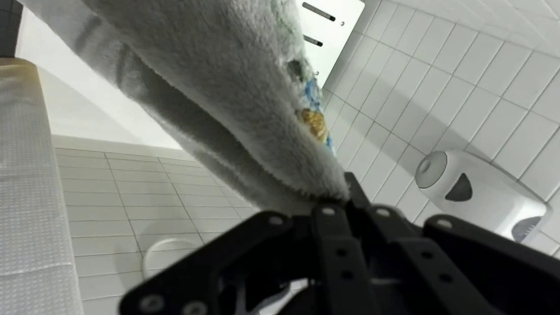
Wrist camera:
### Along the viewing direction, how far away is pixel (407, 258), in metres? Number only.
0.097

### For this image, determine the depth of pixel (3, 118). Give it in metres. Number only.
0.927

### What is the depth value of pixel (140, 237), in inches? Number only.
46.8

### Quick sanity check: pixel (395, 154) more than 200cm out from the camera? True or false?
False.

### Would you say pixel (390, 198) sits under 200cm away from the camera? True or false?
True.

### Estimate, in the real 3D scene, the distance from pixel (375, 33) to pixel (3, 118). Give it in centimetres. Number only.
113.8

